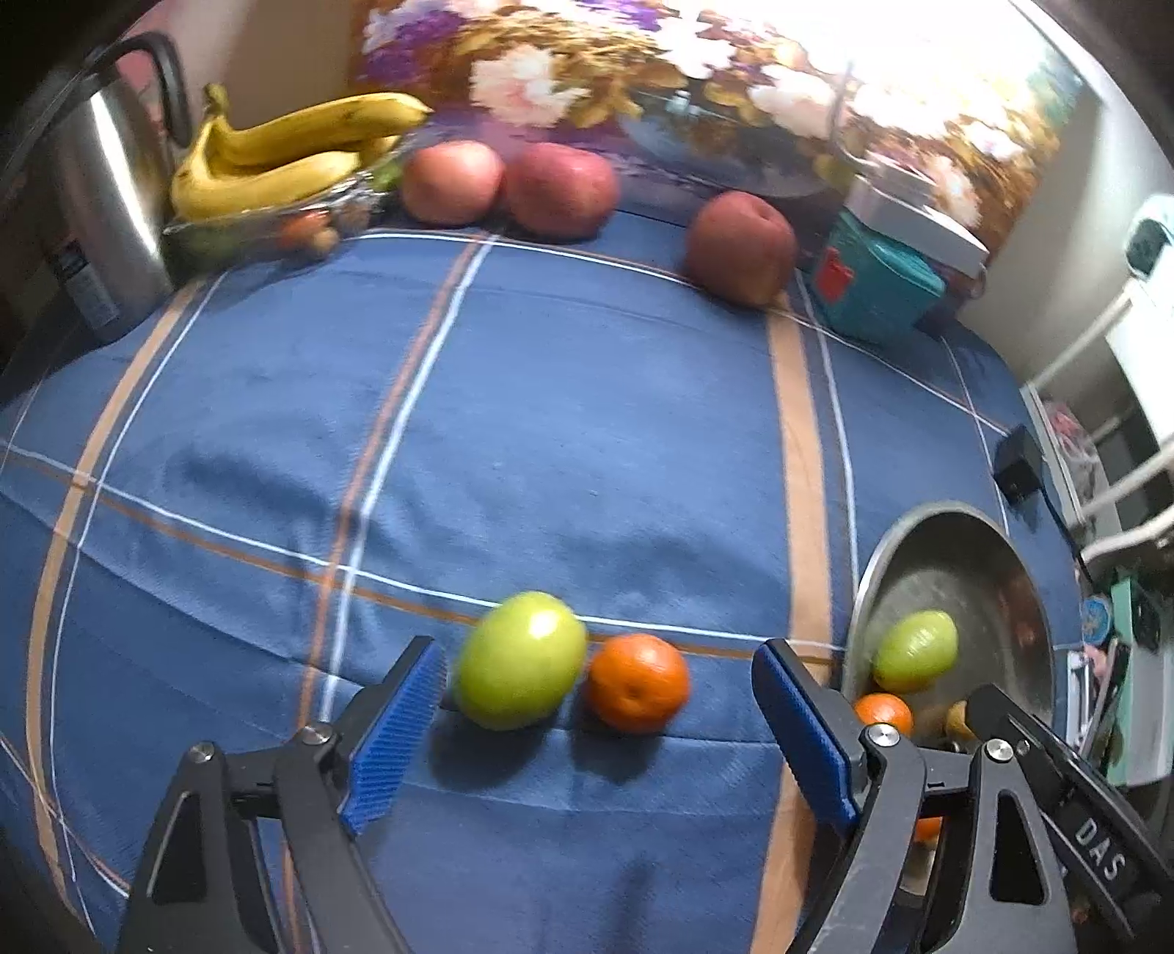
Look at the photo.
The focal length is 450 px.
Would pulling the blue cloth at [328, 461] to the right bring it closer to the centre of the photo?
Answer:
yes
To switch this shot from landscape to portrait, suppose you rotate it a quarter turn to the left, counterclockwise. Would the smooth oval green fruit at [919, 647] then sit below or above the green apple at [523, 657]?
Answer:
above
If the green apple and the smooth oval green fruit at [919, 647] traded places in a tray, with the green apple moving to where the smooth oval green fruit at [919, 647] is, which way in the image would the green apple move, left or right?
Answer:
right
